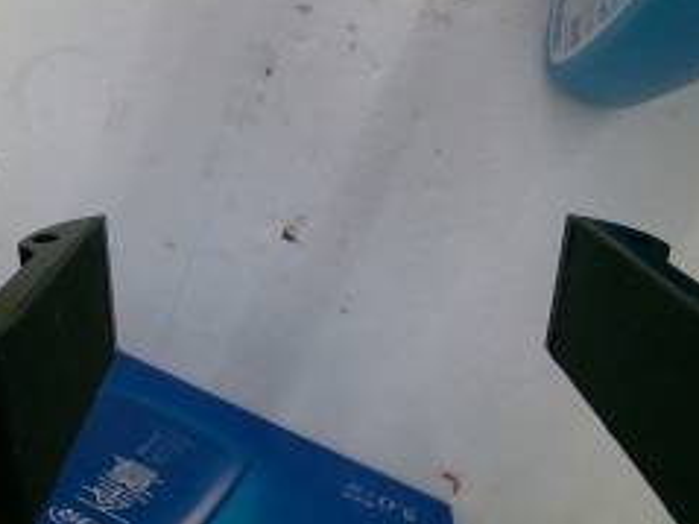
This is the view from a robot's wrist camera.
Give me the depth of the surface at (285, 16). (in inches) around 11.2 in
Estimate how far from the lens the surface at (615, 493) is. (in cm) around 30.0 cm
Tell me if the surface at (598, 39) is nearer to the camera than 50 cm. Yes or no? yes
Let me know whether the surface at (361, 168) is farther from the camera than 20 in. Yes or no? no
